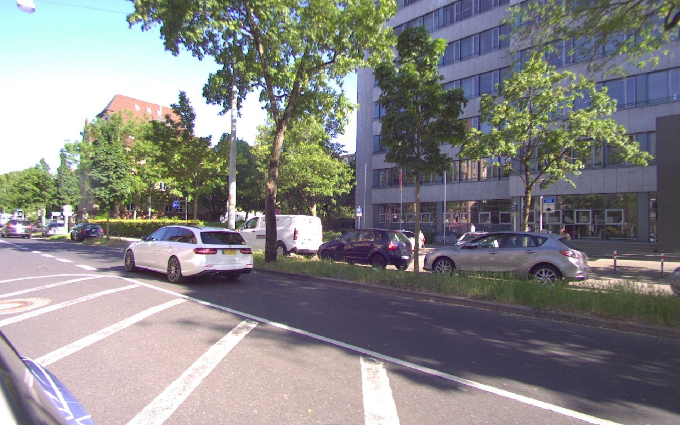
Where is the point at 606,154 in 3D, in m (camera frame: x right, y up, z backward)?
(18.48, 3.76, -24.02)

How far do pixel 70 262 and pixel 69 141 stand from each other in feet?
118

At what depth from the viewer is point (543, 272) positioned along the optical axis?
8847mm

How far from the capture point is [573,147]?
17.6m

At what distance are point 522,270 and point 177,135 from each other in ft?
53.7

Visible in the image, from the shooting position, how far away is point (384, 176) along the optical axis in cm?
4057

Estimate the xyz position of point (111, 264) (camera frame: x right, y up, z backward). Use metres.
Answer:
(-8.10, -1.89, -12.80)

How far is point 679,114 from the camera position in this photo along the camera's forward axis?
62.7ft

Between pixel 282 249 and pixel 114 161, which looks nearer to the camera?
pixel 282 249

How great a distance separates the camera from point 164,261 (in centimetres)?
923

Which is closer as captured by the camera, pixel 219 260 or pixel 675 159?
pixel 219 260

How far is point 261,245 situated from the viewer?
349 inches

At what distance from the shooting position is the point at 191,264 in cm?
834

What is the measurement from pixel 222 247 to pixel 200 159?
1244 cm

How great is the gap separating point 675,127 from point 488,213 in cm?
1381

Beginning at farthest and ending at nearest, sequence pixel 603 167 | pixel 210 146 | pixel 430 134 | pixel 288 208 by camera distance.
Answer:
pixel 288 208
pixel 603 167
pixel 210 146
pixel 430 134

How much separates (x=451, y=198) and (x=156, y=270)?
2861 centimetres

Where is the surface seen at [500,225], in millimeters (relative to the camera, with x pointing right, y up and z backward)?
(14315, -1216, -30476)

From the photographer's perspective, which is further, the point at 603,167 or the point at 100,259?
the point at 603,167

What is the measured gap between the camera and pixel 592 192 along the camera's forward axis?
79.7 ft

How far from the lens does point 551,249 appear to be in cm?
870

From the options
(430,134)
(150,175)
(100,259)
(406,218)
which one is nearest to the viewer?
(430,134)

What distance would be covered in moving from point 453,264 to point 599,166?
20.7 m
